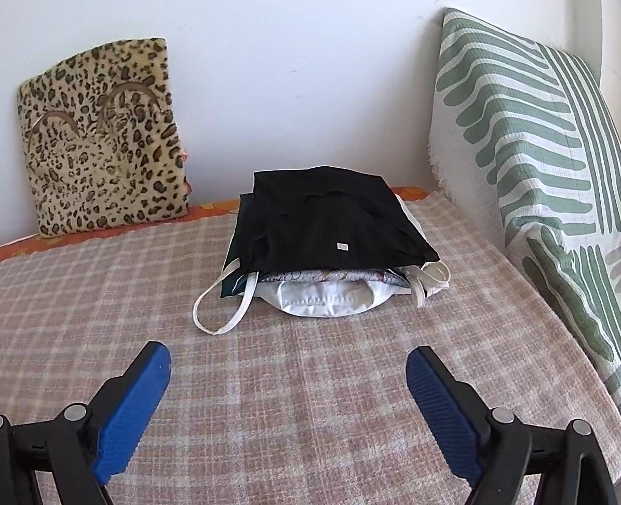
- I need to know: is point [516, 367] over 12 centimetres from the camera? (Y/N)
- Y.
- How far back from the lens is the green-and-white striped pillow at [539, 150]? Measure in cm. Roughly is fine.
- 49 centimetres.
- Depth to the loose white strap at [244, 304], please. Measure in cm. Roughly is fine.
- 34 centimetres.
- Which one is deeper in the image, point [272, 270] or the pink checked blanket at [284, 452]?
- Point [272, 270].
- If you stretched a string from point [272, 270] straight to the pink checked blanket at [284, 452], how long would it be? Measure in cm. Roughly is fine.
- 19 centimetres.
